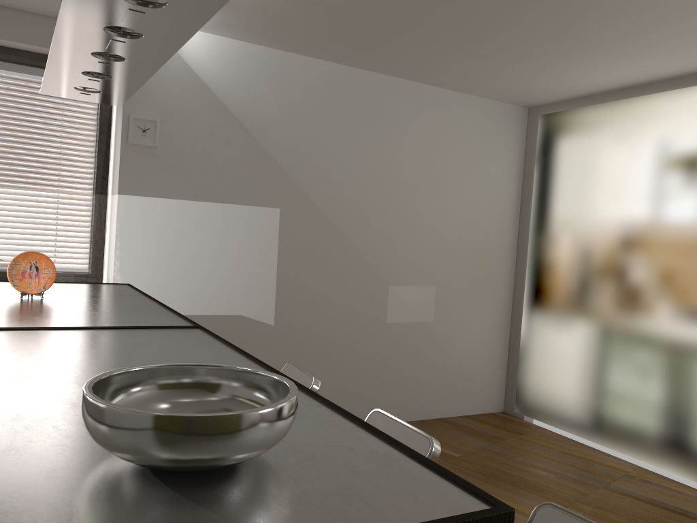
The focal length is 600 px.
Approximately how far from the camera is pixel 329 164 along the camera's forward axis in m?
4.48

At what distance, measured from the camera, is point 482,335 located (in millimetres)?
5324

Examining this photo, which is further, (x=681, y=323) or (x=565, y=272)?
(x=565, y=272)

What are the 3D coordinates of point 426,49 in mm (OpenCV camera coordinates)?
(514, -1399, 3984)

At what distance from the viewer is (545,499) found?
3613 mm

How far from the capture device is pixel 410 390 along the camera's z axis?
498 centimetres

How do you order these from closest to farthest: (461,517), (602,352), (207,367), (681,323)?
(461,517) → (207,367) → (681,323) → (602,352)

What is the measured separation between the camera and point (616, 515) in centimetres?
346

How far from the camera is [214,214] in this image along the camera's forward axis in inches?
161

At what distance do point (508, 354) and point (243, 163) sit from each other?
2.97m

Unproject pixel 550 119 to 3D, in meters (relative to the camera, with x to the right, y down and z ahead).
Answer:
(1.72, -1.21, 5.15)

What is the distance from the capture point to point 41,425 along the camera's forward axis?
3.24ft

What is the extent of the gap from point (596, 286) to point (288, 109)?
2.70 metres

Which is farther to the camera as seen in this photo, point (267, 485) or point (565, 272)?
point (565, 272)

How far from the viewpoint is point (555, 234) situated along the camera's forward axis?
16.6ft

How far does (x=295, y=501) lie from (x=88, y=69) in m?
1.83

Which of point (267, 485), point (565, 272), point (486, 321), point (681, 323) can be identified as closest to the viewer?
point (267, 485)

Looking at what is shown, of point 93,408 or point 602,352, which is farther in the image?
point 602,352

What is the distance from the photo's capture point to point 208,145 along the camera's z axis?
403 centimetres

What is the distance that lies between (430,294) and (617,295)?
1.42 m

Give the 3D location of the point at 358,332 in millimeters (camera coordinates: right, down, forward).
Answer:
(77, 553, 4697)

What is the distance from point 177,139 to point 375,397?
8.09 ft

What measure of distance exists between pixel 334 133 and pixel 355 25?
0.98m
